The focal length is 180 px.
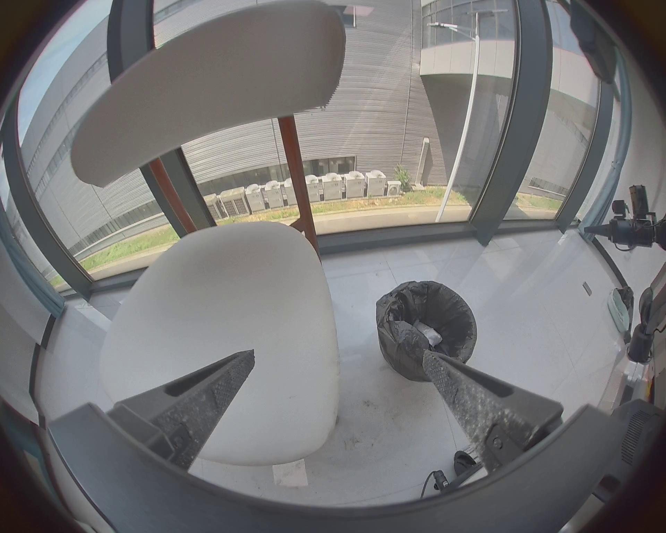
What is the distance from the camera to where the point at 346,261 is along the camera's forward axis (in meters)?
0.842

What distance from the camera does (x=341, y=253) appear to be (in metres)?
0.880

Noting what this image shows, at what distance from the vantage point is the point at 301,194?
347 millimetres

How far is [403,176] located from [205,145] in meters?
0.811

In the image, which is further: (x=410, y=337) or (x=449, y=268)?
(x=449, y=268)

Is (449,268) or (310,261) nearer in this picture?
(310,261)

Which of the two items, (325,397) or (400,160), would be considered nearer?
(325,397)

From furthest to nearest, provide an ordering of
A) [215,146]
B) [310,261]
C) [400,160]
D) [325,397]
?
[400,160], [215,146], [310,261], [325,397]

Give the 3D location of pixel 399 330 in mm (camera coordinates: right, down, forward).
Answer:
(145, 139, 367)

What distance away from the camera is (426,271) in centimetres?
78.6

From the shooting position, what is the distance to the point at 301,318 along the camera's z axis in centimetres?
20.2

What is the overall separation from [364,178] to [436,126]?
0.380 m

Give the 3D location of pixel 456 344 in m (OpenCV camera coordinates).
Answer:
(0.315, 0.198, 0.381)

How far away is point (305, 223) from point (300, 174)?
0.374 ft

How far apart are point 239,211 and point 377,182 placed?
0.620 meters

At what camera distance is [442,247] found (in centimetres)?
88.9

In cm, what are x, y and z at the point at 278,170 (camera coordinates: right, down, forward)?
(-20.7, -37.3, 63.2)

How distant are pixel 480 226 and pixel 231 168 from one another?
4.293ft

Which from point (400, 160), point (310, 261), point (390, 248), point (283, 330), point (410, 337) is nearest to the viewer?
point (283, 330)

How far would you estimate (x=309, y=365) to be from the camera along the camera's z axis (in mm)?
169

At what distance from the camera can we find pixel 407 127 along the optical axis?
0.554 m

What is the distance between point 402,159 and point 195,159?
82.8 centimetres

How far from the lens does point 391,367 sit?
0.525 meters
